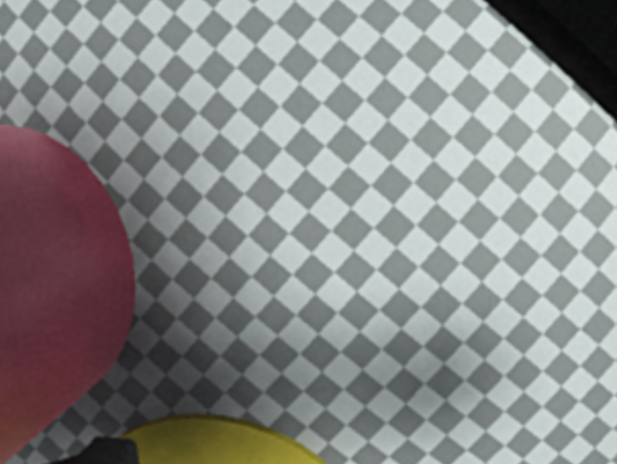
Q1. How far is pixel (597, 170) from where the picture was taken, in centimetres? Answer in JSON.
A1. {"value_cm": 16.5}

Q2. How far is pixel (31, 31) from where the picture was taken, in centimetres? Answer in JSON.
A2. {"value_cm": 17.5}

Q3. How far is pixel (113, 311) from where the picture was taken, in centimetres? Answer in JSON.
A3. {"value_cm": 16.6}

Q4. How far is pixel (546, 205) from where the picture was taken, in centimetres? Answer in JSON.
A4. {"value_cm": 16.8}

